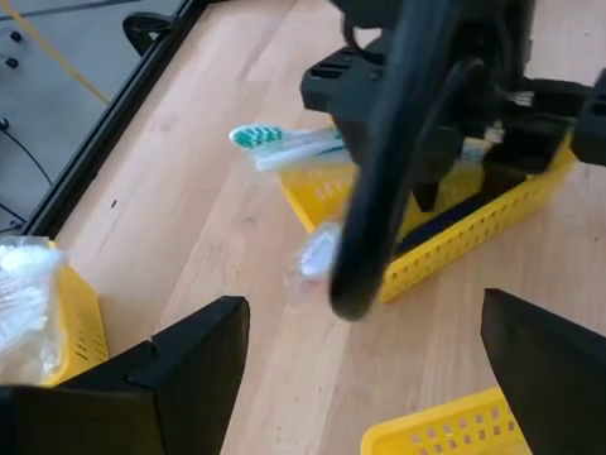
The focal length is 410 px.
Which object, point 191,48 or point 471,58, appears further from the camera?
point 191,48

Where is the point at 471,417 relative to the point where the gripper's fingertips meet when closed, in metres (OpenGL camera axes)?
(0.052, -0.056, -0.051)

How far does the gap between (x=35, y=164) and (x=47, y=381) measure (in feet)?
7.450

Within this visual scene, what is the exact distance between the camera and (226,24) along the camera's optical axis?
0.489m

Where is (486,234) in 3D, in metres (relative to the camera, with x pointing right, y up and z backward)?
(0.109, -0.004, -0.236)

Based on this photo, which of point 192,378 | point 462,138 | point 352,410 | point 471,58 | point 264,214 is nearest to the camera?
point 192,378

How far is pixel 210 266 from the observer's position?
30.8 centimetres

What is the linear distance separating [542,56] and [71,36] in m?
3.290

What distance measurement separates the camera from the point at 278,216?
0.310 metres

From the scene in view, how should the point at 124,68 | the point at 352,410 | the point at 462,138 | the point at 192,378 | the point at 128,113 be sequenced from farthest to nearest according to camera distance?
the point at 124,68 → the point at 128,113 → the point at 352,410 → the point at 462,138 → the point at 192,378

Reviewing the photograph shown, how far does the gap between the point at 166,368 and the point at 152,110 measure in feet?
1.417

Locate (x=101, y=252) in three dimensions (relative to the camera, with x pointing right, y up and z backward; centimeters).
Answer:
(-17.0, -2.1, -35.3)

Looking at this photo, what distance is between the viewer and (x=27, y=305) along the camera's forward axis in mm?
245

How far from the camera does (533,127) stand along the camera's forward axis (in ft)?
0.664

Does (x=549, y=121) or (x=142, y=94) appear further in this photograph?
(x=142, y=94)

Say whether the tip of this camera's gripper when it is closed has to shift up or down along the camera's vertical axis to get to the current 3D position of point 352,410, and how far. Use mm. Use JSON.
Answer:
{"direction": "down", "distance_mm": 80}

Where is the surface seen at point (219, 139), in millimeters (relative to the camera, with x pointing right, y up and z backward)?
(-77, 81, -382)

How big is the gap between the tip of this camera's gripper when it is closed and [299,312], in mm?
159

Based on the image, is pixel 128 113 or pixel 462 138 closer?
pixel 462 138

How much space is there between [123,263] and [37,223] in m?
0.104

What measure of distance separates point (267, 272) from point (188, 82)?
0.878 feet

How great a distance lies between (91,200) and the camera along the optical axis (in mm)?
400

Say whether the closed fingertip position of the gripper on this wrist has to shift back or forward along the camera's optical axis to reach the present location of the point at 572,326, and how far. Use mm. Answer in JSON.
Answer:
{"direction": "back", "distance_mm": 30}

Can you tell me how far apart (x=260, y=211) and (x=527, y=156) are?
0.188 meters

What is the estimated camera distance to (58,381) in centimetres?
22.7

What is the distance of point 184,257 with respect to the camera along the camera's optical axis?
32.1 cm

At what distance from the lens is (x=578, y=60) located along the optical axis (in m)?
0.291
